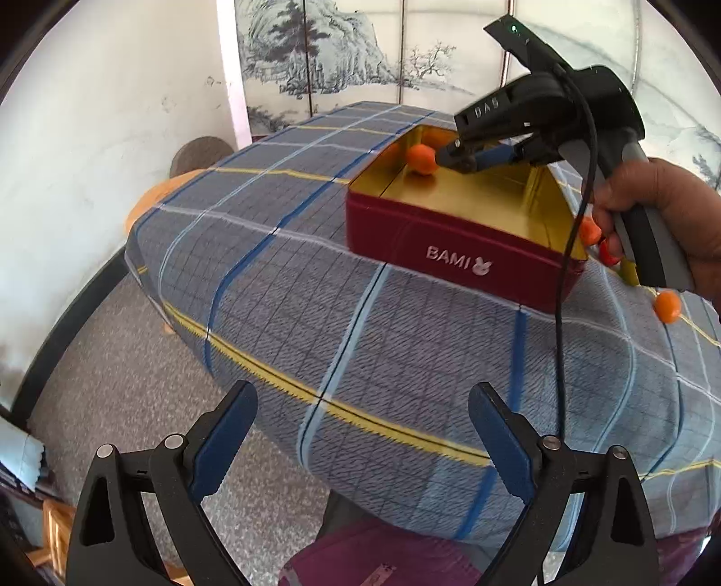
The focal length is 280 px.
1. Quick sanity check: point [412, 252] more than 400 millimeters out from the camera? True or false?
false
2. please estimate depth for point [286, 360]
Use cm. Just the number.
15.9
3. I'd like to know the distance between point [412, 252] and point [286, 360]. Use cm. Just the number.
10.9
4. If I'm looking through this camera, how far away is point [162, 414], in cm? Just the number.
68.9
